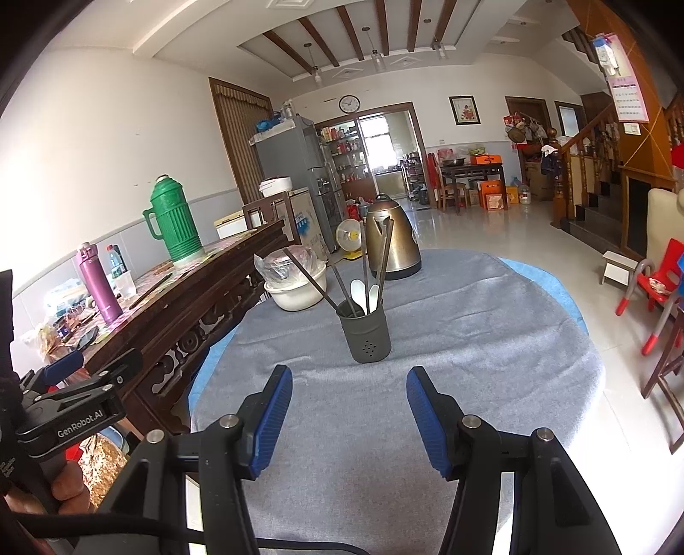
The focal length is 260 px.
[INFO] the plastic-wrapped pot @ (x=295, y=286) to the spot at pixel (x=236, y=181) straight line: 239 cm
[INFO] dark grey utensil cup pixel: (x=367, y=335)
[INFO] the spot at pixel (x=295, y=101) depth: 372 cm
